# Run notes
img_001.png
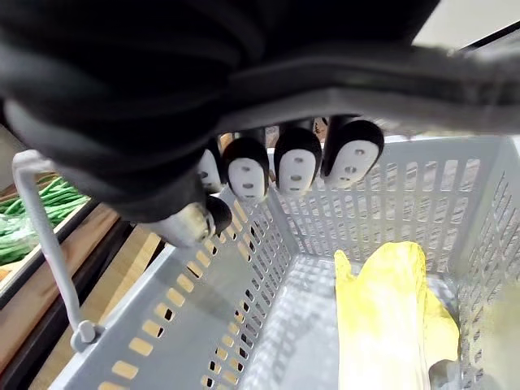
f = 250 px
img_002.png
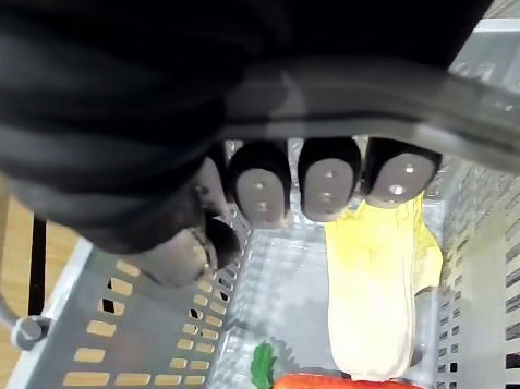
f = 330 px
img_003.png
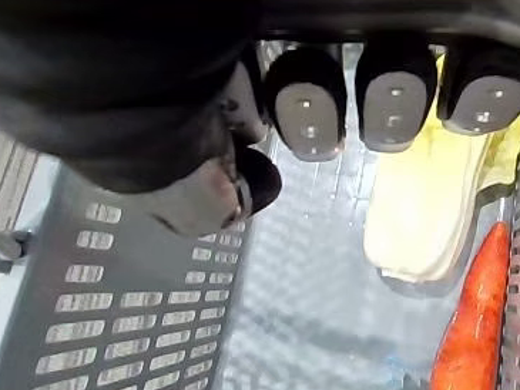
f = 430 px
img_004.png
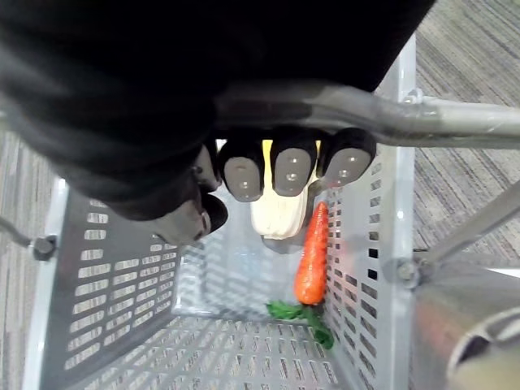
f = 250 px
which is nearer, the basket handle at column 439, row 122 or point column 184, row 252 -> The basket handle at column 439, row 122.
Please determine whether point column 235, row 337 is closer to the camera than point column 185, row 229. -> Nope.
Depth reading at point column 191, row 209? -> 79 mm.
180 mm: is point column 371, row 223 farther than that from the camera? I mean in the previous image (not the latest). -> Yep.
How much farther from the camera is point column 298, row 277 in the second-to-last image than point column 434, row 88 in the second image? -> 303 mm.
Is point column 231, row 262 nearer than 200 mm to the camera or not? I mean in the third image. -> Nope.
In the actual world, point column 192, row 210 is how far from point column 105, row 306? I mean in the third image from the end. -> 148 mm.
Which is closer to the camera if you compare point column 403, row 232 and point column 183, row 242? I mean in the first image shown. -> Point column 183, row 242.
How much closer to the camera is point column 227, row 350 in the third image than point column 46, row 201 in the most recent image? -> 219 mm.
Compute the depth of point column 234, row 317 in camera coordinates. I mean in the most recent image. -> 331 mm.
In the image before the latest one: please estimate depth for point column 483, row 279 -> 304 mm.
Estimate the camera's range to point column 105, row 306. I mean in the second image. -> 194 mm.
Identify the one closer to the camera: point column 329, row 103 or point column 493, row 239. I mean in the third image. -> Point column 329, row 103.
